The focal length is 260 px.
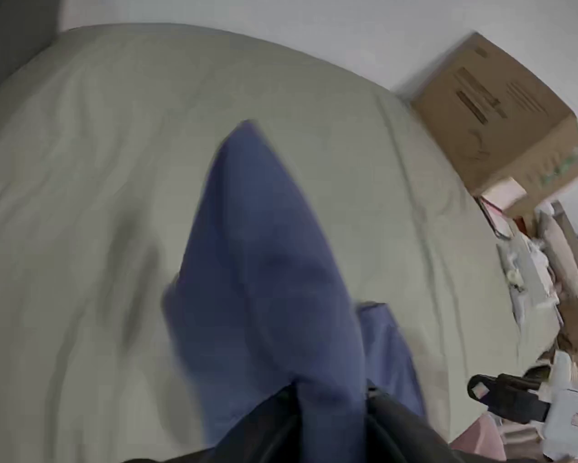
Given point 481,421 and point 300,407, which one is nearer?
point 300,407

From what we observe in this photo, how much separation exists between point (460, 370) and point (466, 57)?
3.826ft

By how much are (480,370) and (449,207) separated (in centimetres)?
42.9

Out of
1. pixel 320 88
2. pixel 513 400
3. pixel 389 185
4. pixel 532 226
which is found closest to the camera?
pixel 513 400

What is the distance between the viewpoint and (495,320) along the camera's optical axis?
0.433 meters

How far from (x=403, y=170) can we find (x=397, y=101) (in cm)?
60.6

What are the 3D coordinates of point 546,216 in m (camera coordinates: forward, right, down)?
(0.919, 1.355, -0.147)

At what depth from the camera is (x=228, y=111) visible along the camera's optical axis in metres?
0.467

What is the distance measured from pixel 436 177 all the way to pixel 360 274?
517mm

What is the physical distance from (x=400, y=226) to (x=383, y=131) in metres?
0.370

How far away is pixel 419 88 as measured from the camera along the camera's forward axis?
3.311 ft

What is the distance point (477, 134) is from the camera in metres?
0.738

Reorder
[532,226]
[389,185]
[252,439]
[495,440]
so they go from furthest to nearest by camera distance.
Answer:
[532,226] > [389,185] > [495,440] > [252,439]

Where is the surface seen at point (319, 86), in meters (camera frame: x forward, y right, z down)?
(0.703, 0.074, -0.433)

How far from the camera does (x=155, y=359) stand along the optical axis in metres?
0.210

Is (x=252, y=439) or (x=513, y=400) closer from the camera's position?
(x=252, y=439)

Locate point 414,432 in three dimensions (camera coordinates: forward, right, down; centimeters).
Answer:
(5.2, 3.4, 5.7)

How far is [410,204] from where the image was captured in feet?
1.699

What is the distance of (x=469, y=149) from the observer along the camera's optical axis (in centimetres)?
77.0

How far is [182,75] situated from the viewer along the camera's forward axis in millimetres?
497

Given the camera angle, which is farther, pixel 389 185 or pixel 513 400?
pixel 389 185

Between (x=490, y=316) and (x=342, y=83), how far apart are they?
0.844m

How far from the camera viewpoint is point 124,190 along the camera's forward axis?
29.8 cm
